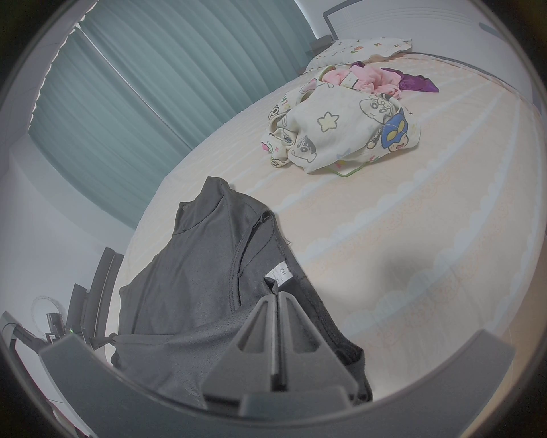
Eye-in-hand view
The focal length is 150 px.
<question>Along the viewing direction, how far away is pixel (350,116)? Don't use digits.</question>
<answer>Five inches</answer>
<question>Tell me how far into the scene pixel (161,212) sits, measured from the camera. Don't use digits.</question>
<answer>Twenty inches</answer>
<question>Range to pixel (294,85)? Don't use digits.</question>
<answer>Twenty-seven inches</answer>
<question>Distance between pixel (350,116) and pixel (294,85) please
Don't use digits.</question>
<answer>Thirty-five inches</answer>
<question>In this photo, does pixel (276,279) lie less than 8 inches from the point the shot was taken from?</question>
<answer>Yes</answer>
